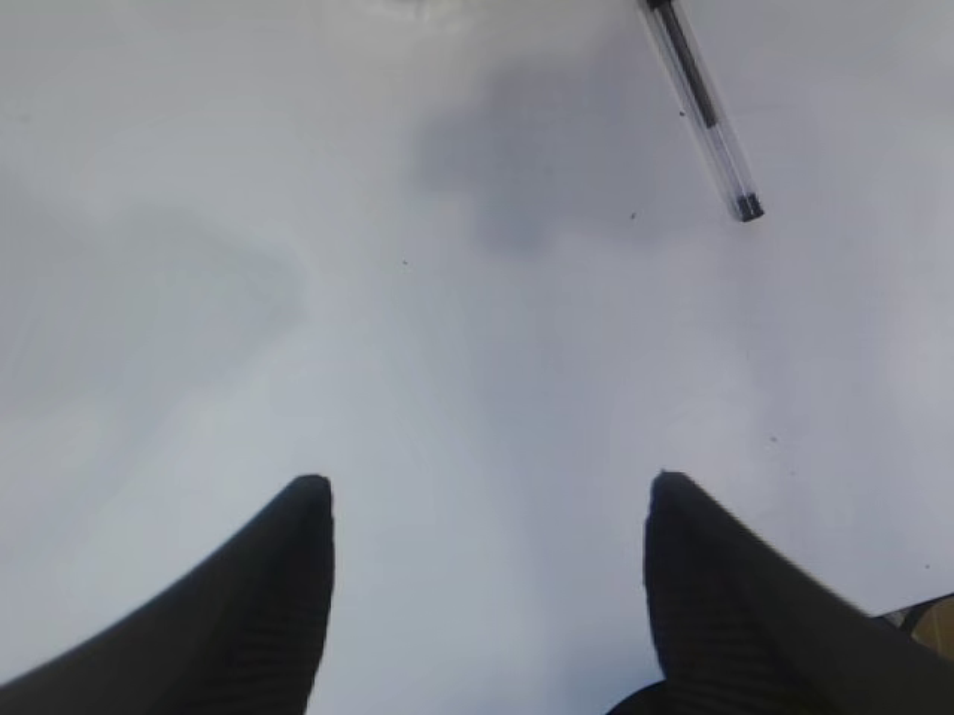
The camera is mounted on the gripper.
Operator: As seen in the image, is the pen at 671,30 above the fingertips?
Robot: yes
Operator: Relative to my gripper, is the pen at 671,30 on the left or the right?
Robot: right
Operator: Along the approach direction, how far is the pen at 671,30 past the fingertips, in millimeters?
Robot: 182 mm
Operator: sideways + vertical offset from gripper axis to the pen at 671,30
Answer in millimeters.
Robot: 65 mm to the right, then 79 mm up
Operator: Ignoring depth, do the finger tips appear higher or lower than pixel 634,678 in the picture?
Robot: higher
